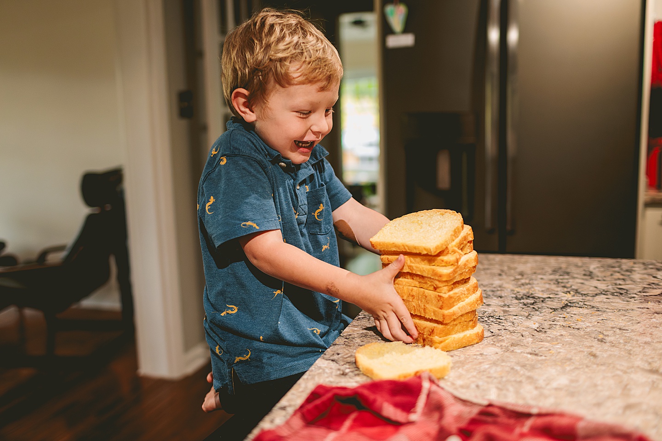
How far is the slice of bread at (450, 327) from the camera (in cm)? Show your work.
Edges: (415, 326), (477, 322)
True size ≈ 10.3 cm
Size in the image = sqrt((477 - 415)^2 + (326 - 322)^2) = 62 px
Focal length ≈ 470 px
Depth = focal length * true size / size in the image = 470 * 10.3 / 62 = 78.1 cm
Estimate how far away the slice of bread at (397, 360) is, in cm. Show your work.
Edges: (355, 361), (451, 359)
True size ≈ 14.4 cm
Size in the image = sqrt((451 - 355)^2 + (361 - 359)^2) = 96 px
Depth = focal length * true size / size in the image = 470 * 14.4 / 96 = 70.5 cm
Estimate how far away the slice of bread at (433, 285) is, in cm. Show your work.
Edges: (394, 279), (464, 283)
True size ≈ 12.2 cm
Size in the image = sqrt((464 - 394)^2 + (283 - 279)^2) = 70 px
Depth = focal length * true size / size in the image = 470 * 12.2 / 70 = 81.9 cm
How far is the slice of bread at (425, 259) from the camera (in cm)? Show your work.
Edges: (382, 262), (472, 231)
True size ≈ 16.3 cm
Size in the image = sqrt((472 - 382)^2 + (262 - 231)^2) = 95 px
Depth = focal length * true size / size in the image = 470 * 16.3 / 95 = 80.6 cm
